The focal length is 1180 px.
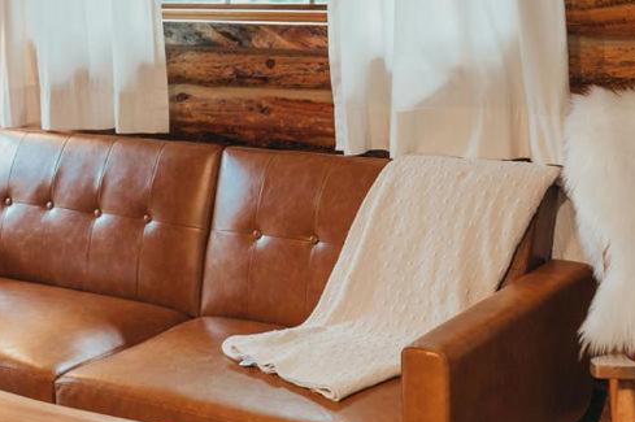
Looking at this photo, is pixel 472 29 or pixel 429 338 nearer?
pixel 429 338

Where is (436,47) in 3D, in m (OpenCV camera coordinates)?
(0.31, -0.43, 3.11)

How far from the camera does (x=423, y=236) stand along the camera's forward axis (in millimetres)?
2981

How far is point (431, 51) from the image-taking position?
10.2 ft

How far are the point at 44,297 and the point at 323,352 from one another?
979 mm

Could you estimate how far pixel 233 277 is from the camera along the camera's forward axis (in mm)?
3248

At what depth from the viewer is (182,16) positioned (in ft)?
12.0

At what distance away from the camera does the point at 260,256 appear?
3.22 meters

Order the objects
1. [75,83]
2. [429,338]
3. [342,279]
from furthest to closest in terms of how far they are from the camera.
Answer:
[75,83]
[342,279]
[429,338]

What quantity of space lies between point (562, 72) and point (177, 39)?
125cm

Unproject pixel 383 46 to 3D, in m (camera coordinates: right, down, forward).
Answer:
(0.18, -0.44, 3.21)

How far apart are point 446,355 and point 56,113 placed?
187 centimetres

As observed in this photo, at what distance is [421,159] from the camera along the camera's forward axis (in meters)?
3.10

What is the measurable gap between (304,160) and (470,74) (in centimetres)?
51

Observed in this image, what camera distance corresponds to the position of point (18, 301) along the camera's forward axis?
10.9 feet

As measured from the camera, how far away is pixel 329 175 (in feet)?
10.5

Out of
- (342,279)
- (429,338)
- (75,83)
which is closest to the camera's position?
(429,338)

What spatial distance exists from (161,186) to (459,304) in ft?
3.26

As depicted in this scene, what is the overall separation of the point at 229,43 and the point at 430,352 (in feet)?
4.95

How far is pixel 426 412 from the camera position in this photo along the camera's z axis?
2365 mm

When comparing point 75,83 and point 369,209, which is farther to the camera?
point 75,83

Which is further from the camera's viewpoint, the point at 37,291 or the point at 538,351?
the point at 37,291

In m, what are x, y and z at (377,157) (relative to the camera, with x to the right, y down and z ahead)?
(0.16, -0.15, 3.26)
